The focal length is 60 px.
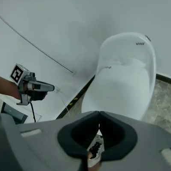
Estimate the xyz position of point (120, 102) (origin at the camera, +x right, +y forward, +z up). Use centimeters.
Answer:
(17.8, 29.6, -8.9)

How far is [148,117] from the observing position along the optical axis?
1.337 feet

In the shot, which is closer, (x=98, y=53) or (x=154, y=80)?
(x=154, y=80)

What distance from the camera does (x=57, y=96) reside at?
0.982 meters

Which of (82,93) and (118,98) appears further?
(82,93)

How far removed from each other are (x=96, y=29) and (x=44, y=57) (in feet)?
2.472

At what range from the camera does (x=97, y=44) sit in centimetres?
92.1

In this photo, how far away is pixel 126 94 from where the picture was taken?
0.290 meters

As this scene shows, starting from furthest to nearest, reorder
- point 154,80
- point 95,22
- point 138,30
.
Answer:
point 95,22 > point 138,30 > point 154,80

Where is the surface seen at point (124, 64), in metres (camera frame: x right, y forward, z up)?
(0.267, 0.387, 0.146)

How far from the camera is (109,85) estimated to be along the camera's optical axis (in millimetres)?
377

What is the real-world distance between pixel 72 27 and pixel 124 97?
98.4 cm

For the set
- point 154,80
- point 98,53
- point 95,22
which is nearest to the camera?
point 154,80

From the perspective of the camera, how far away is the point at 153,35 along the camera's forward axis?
0.806ft

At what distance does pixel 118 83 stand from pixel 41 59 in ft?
2.805

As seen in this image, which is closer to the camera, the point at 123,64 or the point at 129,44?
the point at 129,44

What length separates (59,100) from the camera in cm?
102.3

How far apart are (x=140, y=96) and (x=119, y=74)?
0.603 ft

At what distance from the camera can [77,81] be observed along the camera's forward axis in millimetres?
1052

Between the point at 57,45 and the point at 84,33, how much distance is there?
0.422 meters

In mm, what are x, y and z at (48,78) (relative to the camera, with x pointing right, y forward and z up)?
(-487, 829, 85)

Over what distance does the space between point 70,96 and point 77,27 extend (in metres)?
1.037

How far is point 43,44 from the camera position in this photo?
632 millimetres
